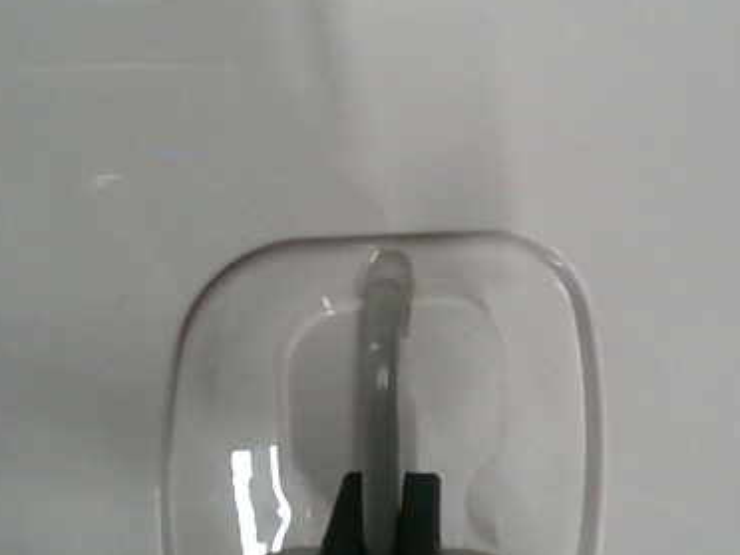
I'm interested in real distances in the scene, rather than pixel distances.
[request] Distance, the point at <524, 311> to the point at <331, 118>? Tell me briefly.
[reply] ~6.5 cm
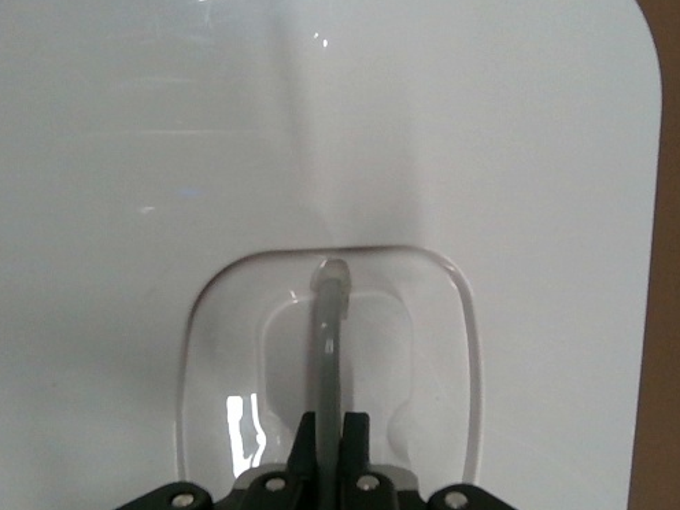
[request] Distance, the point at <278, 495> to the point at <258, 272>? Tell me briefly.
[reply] ~6.5 cm
